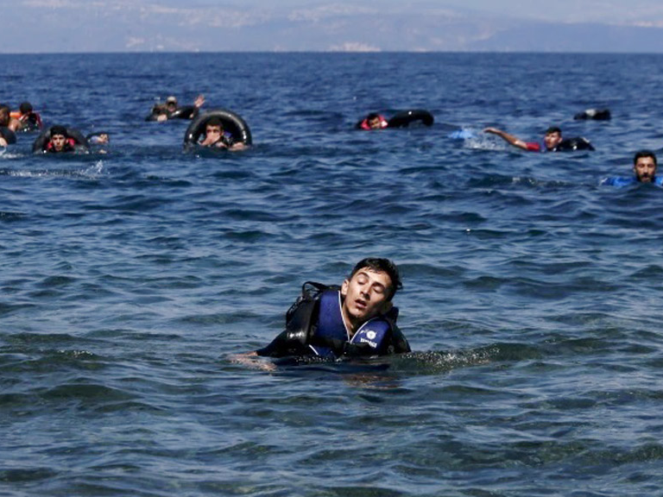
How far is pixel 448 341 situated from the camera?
35.0ft

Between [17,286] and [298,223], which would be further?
[298,223]

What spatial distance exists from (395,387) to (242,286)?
156 inches

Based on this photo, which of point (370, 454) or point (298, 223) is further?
point (298, 223)

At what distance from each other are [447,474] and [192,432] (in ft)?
5.26

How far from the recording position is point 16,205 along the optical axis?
1766 centimetres

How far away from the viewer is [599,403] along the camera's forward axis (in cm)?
863

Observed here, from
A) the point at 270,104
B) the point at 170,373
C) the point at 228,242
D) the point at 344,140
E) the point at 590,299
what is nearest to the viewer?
the point at 170,373

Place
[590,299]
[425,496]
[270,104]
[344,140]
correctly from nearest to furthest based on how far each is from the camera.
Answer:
[425,496] < [590,299] < [344,140] < [270,104]

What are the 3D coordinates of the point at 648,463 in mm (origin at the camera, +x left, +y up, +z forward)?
(-1772, -1203, 7410)

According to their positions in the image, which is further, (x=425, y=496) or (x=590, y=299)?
(x=590, y=299)

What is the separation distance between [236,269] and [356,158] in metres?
10.7

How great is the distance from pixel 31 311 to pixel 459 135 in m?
17.7

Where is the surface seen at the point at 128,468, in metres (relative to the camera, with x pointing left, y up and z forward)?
(1.10, -1.18, 7.18)

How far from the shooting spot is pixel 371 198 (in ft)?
60.8

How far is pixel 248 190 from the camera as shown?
64.2 feet

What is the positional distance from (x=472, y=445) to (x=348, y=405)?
1.09 metres

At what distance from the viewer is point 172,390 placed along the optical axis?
8893mm

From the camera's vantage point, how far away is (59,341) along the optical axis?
407 inches

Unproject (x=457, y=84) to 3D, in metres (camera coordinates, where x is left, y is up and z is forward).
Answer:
(-6.27, 8.17, 66.32)

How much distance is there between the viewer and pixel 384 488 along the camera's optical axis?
6.93 m

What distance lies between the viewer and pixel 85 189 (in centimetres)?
1952

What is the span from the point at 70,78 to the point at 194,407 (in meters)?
67.2
